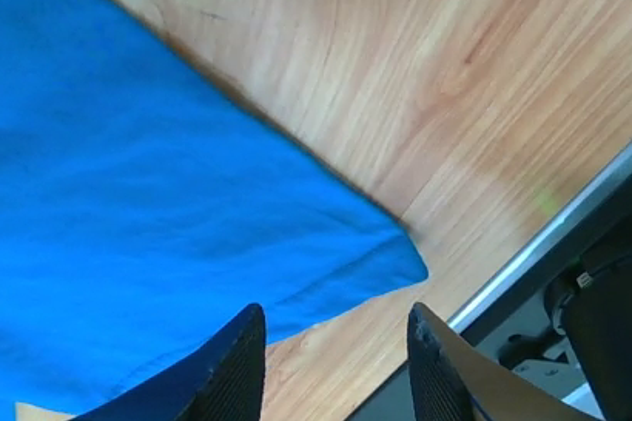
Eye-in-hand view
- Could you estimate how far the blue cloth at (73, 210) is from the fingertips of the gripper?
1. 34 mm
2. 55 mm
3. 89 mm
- 3
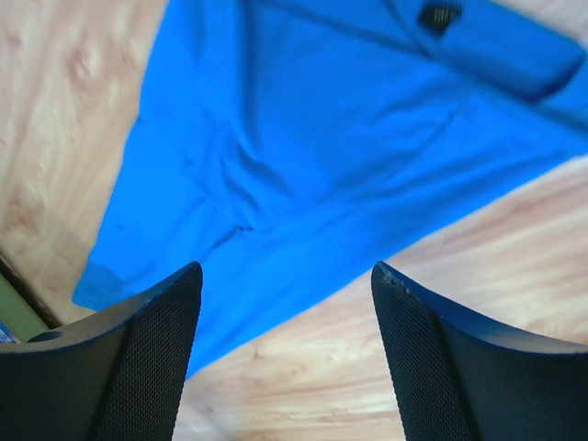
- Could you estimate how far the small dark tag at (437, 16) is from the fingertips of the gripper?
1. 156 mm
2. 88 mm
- 1
